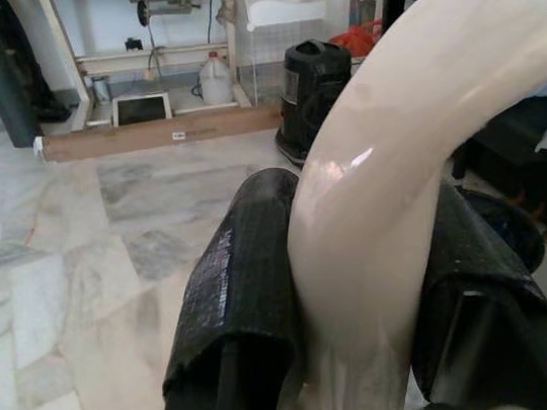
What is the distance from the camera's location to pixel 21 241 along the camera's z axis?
1.248 m

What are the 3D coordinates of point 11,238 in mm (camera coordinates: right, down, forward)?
(-779, 99, 1258)

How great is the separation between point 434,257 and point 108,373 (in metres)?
0.985

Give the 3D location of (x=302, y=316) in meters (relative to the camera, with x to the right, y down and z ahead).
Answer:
(0.005, 0.018, 0.065)

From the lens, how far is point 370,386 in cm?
6.8

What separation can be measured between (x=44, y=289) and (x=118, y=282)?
188mm

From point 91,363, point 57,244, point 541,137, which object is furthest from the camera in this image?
point 57,244

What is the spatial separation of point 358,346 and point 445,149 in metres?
0.035

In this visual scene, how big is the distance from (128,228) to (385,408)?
1.284 m

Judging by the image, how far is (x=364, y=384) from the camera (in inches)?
2.66

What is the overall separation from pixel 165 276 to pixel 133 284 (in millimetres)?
83

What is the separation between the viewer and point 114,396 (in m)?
0.865

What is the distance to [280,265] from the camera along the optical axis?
2.55 inches

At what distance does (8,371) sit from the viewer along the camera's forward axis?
0.923 meters

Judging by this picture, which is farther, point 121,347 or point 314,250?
point 121,347

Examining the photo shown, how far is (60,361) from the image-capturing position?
93.1cm

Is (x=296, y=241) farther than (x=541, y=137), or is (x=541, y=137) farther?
(x=541, y=137)

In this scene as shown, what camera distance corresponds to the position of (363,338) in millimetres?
63

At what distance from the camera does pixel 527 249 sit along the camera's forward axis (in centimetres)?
81.2

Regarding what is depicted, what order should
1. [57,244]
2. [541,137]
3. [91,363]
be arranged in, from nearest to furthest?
[541,137], [91,363], [57,244]

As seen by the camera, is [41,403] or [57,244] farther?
[57,244]

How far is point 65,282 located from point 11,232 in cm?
32.5

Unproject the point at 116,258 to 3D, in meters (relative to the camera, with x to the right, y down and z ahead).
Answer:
(-0.436, 0.150, 1.170)
